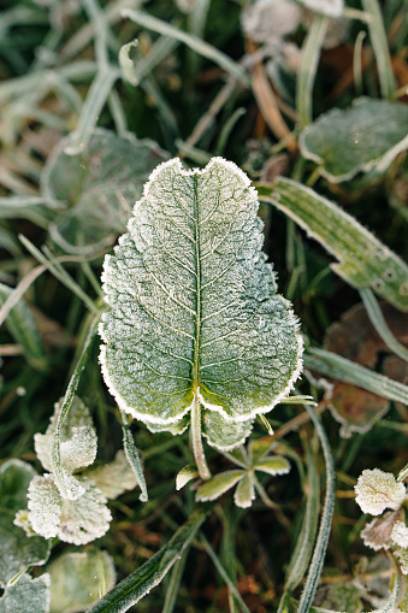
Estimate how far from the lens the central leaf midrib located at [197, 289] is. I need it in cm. Depth: 18.6 centimetres.
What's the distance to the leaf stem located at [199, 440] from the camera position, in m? That's 0.190 metres.
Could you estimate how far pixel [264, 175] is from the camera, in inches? It's about 9.1 inches away.
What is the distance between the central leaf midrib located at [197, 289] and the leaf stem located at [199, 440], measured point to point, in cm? Straight line: 3.3 centimetres.
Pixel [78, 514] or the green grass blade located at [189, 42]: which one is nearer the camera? Pixel [78, 514], I think.
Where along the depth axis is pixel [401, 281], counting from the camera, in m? The depth is 0.220 metres.
